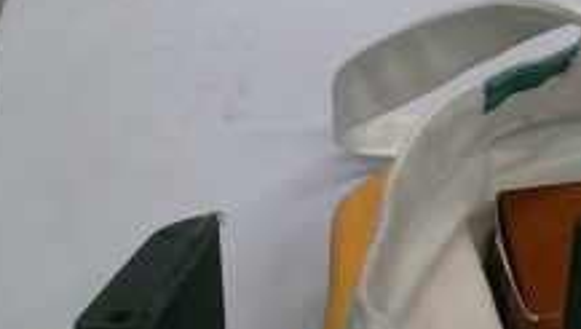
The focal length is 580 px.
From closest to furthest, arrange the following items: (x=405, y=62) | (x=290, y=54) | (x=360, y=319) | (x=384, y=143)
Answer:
(x=360, y=319) < (x=405, y=62) < (x=384, y=143) < (x=290, y=54)

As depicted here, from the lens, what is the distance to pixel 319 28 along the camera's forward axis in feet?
1.211

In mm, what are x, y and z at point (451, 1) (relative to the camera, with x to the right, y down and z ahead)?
(109, -110, 397)

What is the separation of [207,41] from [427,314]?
254mm

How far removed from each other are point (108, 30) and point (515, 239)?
0.940ft

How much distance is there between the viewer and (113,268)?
226 millimetres

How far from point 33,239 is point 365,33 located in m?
0.224

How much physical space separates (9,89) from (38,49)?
4.1 centimetres

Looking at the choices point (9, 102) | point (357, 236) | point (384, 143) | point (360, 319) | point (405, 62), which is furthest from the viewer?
point (9, 102)

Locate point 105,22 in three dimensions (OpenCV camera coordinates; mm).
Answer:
(-112, -86, 375)

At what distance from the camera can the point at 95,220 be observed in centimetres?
24.5

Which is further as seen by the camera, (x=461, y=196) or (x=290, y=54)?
(x=290, y=54)

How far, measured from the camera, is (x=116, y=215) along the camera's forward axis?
0.248m

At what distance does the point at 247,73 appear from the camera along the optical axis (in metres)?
0.331

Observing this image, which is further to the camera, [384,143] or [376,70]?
[384,143]

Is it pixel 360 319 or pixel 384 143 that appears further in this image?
pixel 384 143

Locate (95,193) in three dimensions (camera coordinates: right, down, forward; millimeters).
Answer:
(-84, 13, 258)

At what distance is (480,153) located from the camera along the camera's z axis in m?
0.171

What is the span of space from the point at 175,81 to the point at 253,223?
4.58 inches

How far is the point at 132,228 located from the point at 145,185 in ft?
0.087

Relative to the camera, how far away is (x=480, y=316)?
5.79 inches

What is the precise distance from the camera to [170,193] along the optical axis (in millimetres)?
258

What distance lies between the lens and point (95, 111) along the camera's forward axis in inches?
11.97
